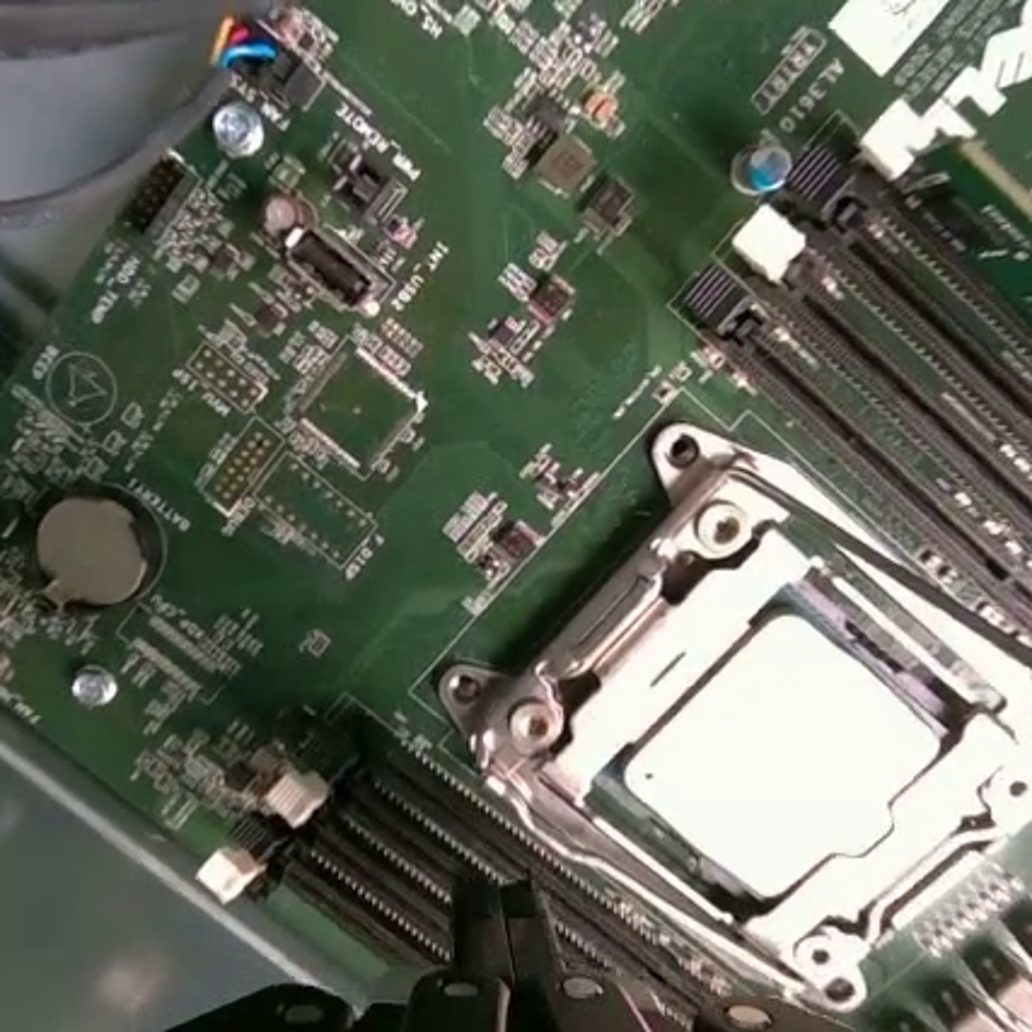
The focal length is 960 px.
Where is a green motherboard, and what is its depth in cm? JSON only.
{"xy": [356, 281], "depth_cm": 14.7}
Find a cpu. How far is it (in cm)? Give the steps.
Location: (777, 752)
Edge pixels: (703, 854), (870, 673)
Apparent size = √((870 − 703)² + (854 − 673)²) = 246 px
Actual size ≈ 4.4 cm
Distance = focal length × actual size / apparent size = 960 × 4.4 / 246 = 17.2 cm
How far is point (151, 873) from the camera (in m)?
0.186
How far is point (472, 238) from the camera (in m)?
0.157
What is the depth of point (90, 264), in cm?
16.4
